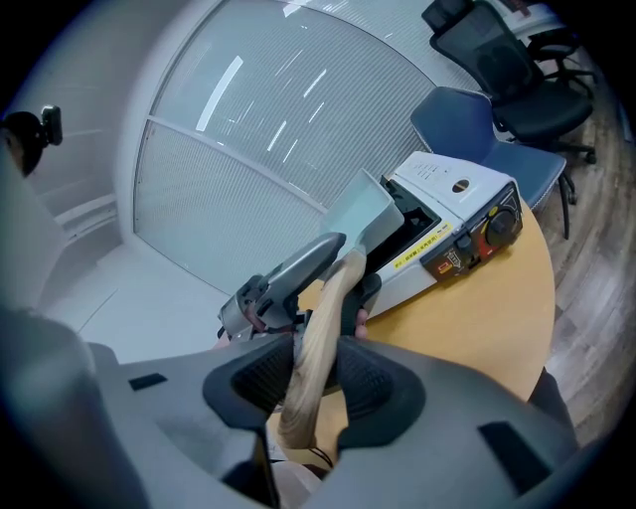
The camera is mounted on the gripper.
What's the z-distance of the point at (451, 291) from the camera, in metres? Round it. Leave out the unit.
0.15

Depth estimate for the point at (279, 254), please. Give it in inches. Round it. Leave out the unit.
39

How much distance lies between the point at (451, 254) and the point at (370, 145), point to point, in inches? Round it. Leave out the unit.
32

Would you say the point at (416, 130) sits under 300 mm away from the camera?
No.

